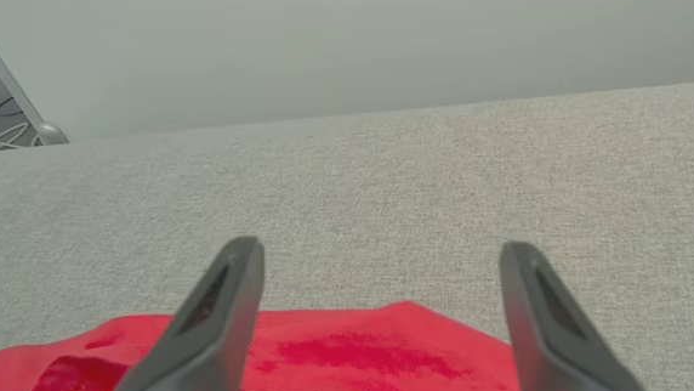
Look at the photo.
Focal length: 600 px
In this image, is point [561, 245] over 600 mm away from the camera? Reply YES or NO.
NO
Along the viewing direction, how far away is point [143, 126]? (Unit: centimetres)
85.4 cm or so.
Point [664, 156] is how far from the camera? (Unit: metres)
0.332 m, roughly.
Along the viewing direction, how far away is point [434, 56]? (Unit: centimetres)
Around 63.4 cm.
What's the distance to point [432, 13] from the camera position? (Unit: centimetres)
60.3 cm or so.
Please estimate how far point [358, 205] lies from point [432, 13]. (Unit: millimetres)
It comes to 320 mm.
